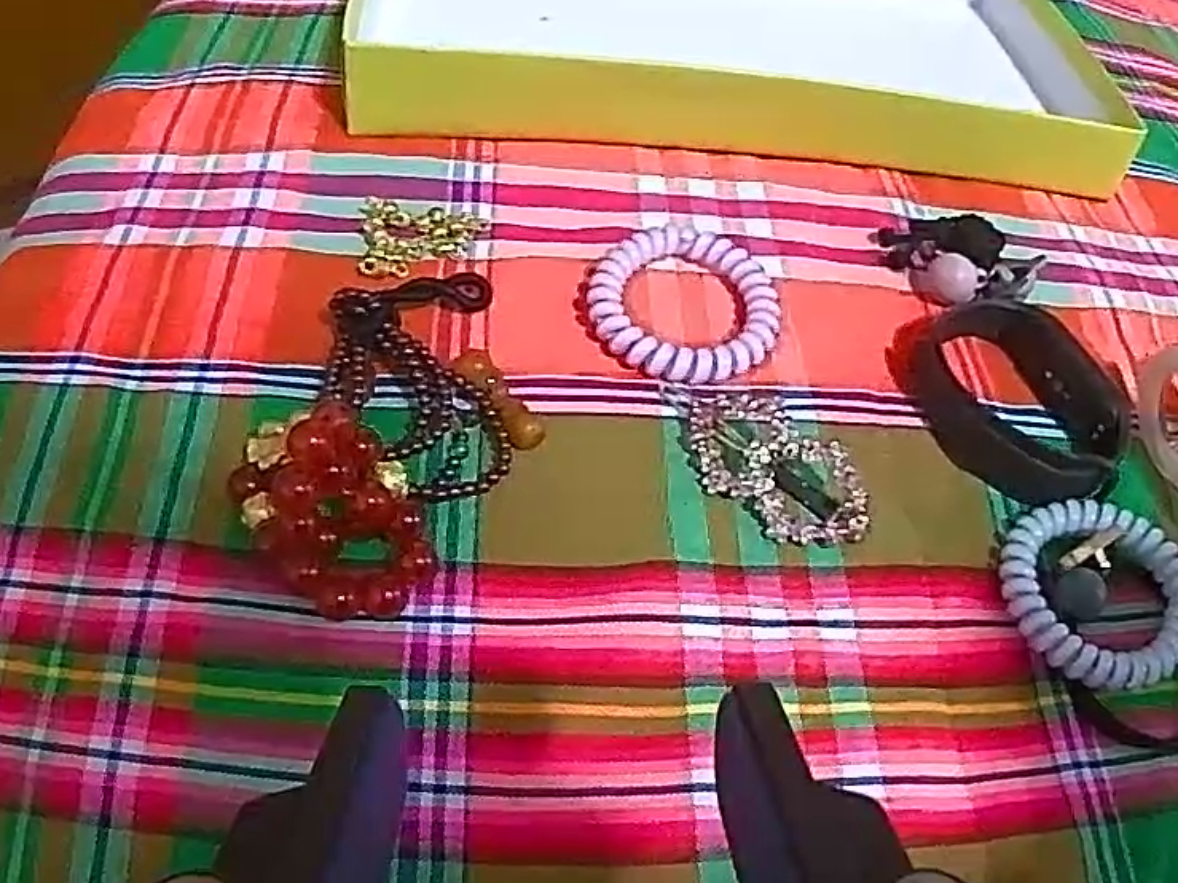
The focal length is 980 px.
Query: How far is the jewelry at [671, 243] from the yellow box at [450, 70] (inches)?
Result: 3.4in
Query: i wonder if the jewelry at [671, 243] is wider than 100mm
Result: no
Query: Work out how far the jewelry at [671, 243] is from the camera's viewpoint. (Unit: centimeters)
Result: 26.9cm
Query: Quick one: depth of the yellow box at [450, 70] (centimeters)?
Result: 27.7cm
